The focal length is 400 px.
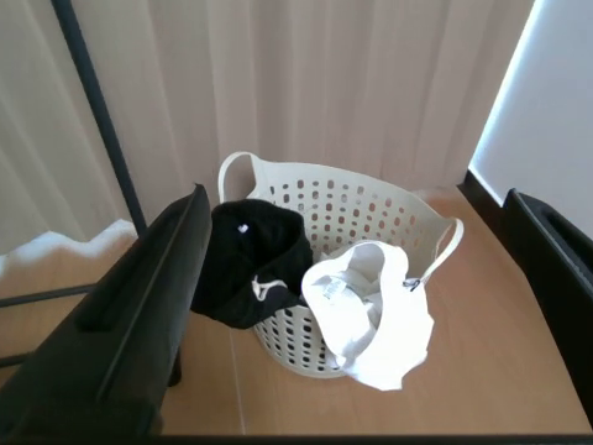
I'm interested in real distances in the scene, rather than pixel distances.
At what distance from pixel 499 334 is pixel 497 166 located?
51.2 centimetres

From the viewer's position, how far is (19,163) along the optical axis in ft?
3.253

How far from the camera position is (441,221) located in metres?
0.750

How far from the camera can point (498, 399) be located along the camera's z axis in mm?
860

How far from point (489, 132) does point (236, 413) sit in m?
1.048

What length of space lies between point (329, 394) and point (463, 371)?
0.321 meters

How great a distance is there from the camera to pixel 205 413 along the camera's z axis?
842 mm

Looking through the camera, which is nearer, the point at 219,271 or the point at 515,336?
the point at 219,271

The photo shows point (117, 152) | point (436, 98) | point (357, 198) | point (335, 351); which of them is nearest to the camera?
point (335, 351)

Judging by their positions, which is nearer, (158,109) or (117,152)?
(117,152)

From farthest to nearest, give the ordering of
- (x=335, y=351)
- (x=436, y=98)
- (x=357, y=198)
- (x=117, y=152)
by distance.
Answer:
(x=436, y=98)
(x=357, y=198)
(x=117, y=152)
(x=335, y=351)

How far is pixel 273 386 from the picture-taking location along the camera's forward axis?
34.73 inches

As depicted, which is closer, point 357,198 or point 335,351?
point 335,351

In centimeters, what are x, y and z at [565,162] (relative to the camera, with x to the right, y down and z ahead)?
(65.9, -14.7, 93.8)

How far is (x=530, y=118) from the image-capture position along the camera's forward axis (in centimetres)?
102.9

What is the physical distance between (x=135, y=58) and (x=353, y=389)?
0.853 metres

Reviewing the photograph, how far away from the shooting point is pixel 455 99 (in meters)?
1.118

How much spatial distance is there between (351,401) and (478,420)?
27.5cm

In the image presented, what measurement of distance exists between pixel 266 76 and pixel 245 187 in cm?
33.3

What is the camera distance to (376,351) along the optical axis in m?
0.556

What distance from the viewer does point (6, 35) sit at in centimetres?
80.6

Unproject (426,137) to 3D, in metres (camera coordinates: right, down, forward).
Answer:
(0.395, -0.256, 1.194)

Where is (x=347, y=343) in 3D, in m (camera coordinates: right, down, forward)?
(0.077, 0.180, 0.600)
